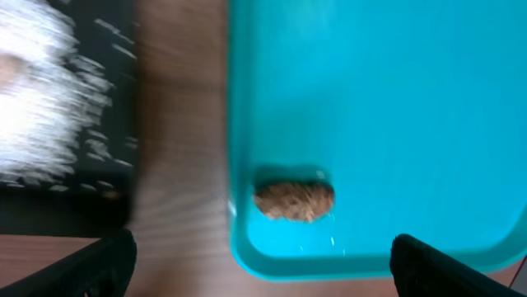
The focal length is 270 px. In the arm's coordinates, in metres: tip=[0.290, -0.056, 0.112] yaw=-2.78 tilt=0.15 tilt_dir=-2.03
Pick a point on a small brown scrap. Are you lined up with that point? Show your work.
Small brown scrap: pixel (299, 201)
Spot straight below the gripper: (246, 142)
Gap right in the picture ≈ 0.038 m
Gap up in the picture ≈ -0.041 m
Picture right, in the arm's axes = (cos(yaw), sin(yaw)) = (cos(-2.78), sin(-2.78)) = (-0.935, -0.354)
Picture up, in the arm's axes = (-sin(yaw), cos(yaw)) = (0.354, -0.935)
Move = gap right × picture right + gap up × picture up = 0.038 × (-0.935, -0.354) + (-0.041) × (0.354, -0.935) = (-0.050, 0.025) m
Target = tip + move = (0.290, -0.056) + (-0.050, 0.025) = (0.240, -0.031) m
Length of the move = √((-0.050)² + 0.025²) = 0.056 m
Lined up (within 0.02 m)? 0.056 ≥ 0.02, so no
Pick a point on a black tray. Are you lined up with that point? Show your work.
Black tray: pixel (83, 211)
Spot straight below the gripper: (246, 142)
Gap right in the picture ≈ -0.124 m
Gap up in the picture ≈ -0.049 m
Picture right, in the arm's axes = (cos(yaw), sin(yaw)) = (cos(-2.78), sin(-2.78)) = (-0.935, -0.354)
Picture up, in the arm's axes = (-sin(yaw), cos(yaw)) = (0.354, -0.935)
Move = gap right × picture right + gap up × picture up = -0.124 × (-0.935, -0.354) + (-0.049) × (0.354, -0.935) = (0.099, 0.090) m
Target = tip + move = (0.290, -0.056) + (0.099, 0.090) = (0.389, 0.034) m
Length of the move = √(0.099² + 0.090²) = 0.134 m
Lined up (within 0.02 m)? 0.134 ≥ 0.02, so no
